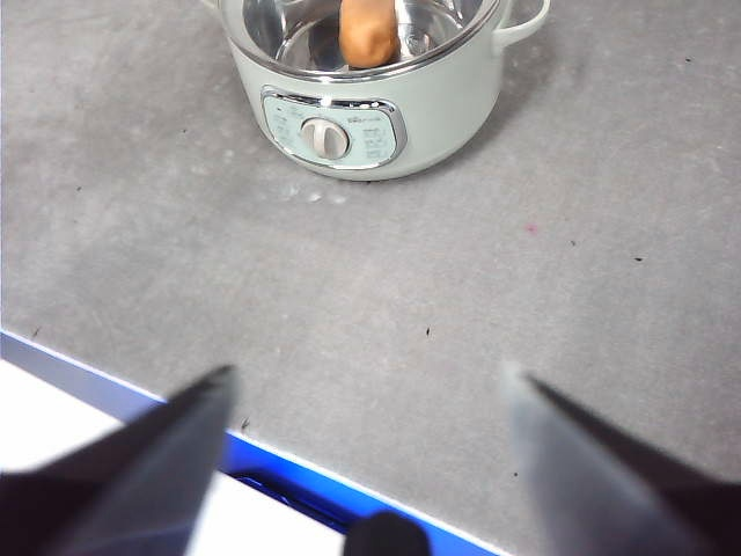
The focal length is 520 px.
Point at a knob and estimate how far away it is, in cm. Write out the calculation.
Location: (325, 138)
Opposite edges: (307, 121), (344, 154)
Span in pixels = √((344 − 307)² + (154 − 121)²) = 50 px
True span ≈ 4.0 cm
Distance from the camera = focal length × true span ÷ span in pixels = 520 × 4.0 ÷ 50 = 41.6 cm
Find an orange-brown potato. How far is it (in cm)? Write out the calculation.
Location: (368, 39)
Opposite edges: (339, 34), (396, 34)
Span in pixels = 396 − 339 = 57 px
True span ≈ 5.2 cm
Distance from the camera = focal length × true span ÷ span in pixels = 520 × 5.2 ÷ 57 = 47.4 cm
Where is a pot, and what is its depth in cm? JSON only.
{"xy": [384, 122], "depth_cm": 40.8}
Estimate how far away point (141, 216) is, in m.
0.512
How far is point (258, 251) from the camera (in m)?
0.480
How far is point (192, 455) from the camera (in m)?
0.101
